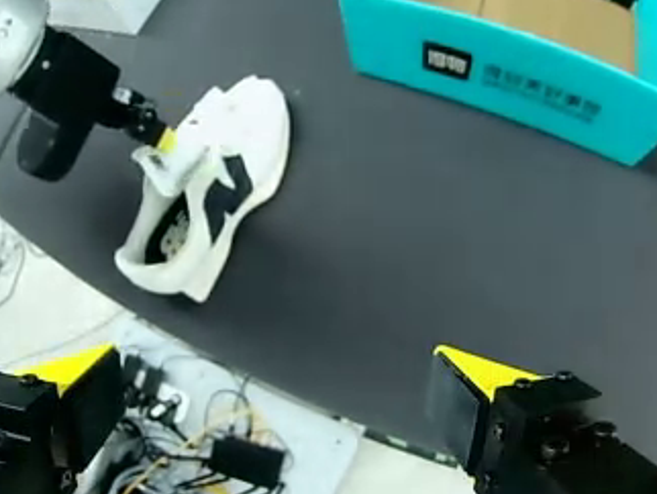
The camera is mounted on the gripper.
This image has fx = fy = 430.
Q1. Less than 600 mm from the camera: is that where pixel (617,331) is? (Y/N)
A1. Y

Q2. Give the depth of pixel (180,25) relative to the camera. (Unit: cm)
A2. Approximately 60.8 cm

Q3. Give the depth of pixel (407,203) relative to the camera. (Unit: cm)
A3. Approximately 49.5 cm

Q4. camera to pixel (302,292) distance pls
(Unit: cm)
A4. Approximately 49.3 cm

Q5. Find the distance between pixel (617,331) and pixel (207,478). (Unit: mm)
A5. Approximately 1051 mm

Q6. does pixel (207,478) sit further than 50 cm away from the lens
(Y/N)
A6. Y

